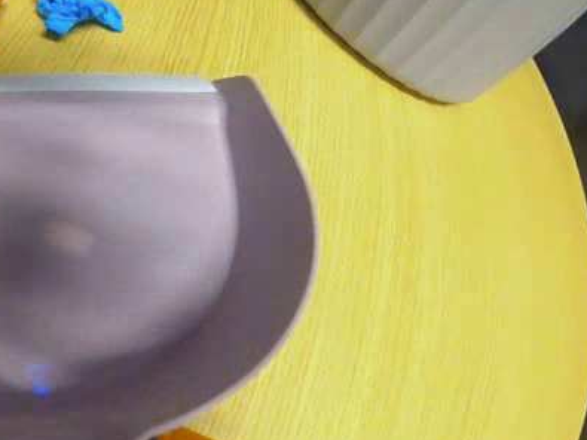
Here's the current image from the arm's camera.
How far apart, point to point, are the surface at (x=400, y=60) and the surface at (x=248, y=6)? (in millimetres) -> 105 mm
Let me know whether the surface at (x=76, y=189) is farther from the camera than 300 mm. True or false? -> false
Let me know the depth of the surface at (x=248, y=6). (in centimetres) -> 28.2 cm
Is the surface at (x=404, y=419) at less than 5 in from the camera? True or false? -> false
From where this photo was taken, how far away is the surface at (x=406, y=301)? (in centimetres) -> 23.8 cm
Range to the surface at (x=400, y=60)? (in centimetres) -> 29.4 cm
